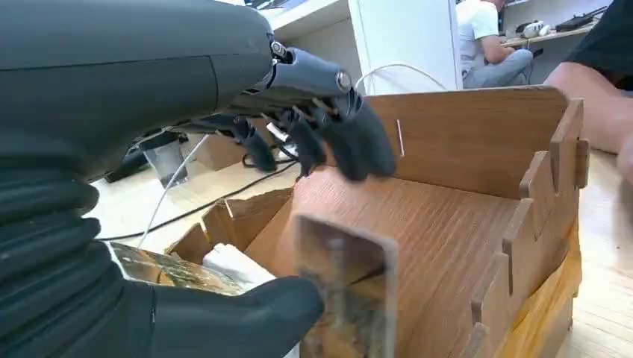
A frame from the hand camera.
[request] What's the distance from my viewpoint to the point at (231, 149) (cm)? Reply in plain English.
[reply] The depth is 70.5 centimeters.
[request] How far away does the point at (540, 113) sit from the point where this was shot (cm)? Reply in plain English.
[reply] I'd say 15.8 centimeters.
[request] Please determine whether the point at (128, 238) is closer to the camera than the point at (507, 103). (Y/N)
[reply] N
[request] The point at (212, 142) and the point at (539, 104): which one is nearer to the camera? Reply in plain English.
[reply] The point at (539, 104) is closest.
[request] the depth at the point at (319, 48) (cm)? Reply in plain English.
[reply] That's 65.9 centimeters.
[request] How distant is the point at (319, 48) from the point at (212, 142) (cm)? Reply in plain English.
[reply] About 29.8 centimeters.
